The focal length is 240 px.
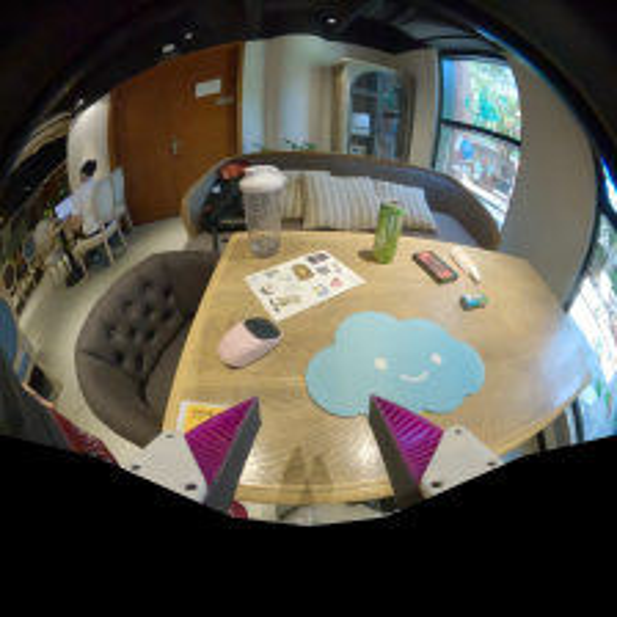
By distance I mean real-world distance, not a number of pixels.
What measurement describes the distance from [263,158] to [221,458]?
173.2cm

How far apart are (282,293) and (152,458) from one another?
1.367ft

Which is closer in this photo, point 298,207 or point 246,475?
point 246,475

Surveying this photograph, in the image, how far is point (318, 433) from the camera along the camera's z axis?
0.28m

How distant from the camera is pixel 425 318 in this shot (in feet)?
1.42

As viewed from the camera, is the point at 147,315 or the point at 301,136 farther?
the point at 301,136

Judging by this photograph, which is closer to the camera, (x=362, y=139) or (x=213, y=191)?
(x=213, y=191)

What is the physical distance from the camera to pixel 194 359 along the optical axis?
0.36 meters

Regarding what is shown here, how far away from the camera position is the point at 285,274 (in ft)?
1.71

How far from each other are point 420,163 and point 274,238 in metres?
2.43

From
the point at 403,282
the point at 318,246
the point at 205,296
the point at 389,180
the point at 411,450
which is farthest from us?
the point at 389,180

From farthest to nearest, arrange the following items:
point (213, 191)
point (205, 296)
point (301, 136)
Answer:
point (301, 136) → point (213, 191) → point (205, 296)

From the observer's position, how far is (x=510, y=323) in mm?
421

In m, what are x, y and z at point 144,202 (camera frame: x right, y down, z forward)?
(-2.305, -1.480, 2.533)

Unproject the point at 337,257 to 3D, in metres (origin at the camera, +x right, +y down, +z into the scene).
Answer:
(0.069, -0.123, 0.575)

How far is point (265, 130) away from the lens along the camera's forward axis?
87.39 inches

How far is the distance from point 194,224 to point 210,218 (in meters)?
0.11

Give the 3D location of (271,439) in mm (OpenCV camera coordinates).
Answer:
(-48, 168, 273)

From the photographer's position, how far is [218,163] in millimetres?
1323

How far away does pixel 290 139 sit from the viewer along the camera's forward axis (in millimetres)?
2297

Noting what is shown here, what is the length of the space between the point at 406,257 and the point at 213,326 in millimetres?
493

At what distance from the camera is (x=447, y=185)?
1.35 m

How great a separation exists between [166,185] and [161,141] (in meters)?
0.67
